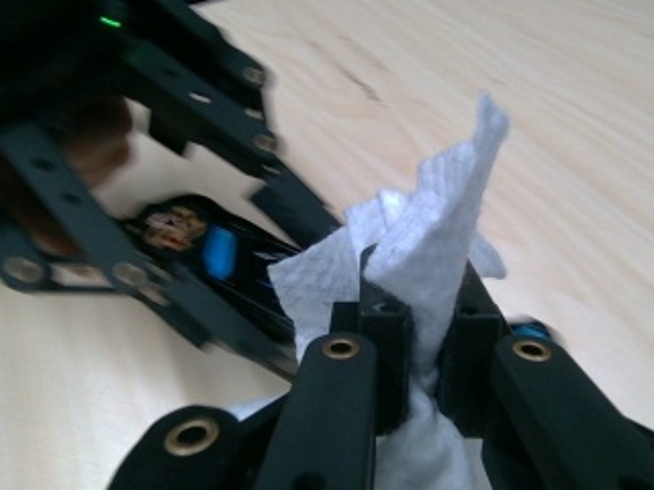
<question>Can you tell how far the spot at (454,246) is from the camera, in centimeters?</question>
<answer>7.8 cm.</answer>
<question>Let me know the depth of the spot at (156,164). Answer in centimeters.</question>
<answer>26.2 cm.</answer>
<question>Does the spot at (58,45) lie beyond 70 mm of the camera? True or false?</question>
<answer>True.</answer>
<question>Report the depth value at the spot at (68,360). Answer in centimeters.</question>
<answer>18.9 cm.</answer>
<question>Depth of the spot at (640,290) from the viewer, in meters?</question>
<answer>0.185 m.</answer>
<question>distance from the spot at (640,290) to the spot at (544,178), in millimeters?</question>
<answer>77 mm.</answer>
